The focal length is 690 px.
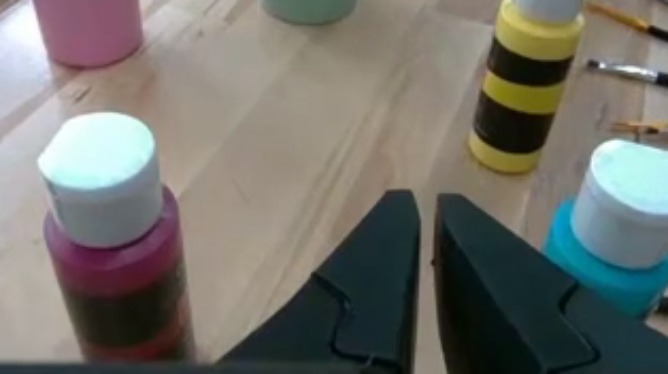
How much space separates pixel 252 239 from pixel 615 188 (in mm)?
144

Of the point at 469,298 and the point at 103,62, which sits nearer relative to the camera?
the point at 469,298

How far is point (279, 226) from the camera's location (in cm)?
27.7

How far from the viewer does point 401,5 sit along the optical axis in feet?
1.311

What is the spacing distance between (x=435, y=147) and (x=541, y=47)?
2.75 inches

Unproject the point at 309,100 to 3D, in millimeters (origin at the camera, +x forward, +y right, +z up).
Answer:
(331, -12, 42)

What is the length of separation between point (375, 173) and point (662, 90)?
0.595 feet

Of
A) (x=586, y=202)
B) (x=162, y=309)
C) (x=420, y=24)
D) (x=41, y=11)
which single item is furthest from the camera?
(x=420, y=24)

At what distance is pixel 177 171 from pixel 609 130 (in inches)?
8.19

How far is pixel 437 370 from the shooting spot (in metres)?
0.236

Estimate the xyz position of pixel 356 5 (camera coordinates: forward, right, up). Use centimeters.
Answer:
(40.2, 1.3, 10.8)

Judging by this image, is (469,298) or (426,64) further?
(426,64)

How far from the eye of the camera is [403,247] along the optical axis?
8.6 centimetres

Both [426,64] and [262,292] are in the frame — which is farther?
[426,64]

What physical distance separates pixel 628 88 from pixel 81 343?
0.297 m

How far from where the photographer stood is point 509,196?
0.973 feet

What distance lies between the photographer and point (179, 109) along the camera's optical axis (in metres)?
0.324

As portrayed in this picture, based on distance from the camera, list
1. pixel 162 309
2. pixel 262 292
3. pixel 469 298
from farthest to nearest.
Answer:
pixel 262 292 > pixel 162 309 > pixel 469 298

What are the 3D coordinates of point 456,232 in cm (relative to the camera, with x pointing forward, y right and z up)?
(9.0, 1.6, -0.6)

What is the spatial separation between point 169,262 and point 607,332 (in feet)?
0.483

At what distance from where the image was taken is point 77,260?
0.600 feet

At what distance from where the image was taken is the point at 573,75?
368 millimetres

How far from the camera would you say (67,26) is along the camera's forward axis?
1.095 ft
